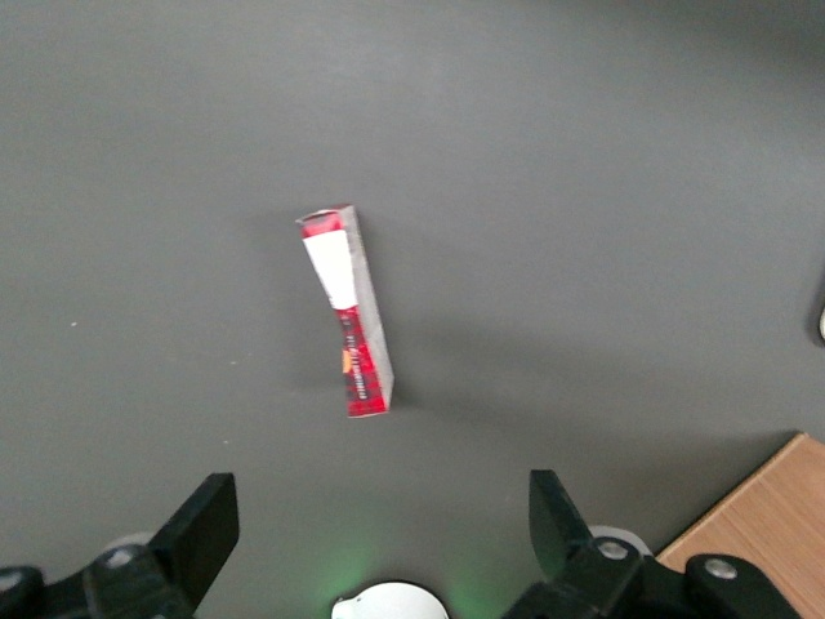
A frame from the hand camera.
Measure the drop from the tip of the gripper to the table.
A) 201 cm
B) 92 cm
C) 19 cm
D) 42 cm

D)

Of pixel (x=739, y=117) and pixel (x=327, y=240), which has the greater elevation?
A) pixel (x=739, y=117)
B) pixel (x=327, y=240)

B)

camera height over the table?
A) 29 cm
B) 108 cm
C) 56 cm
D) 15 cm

C)

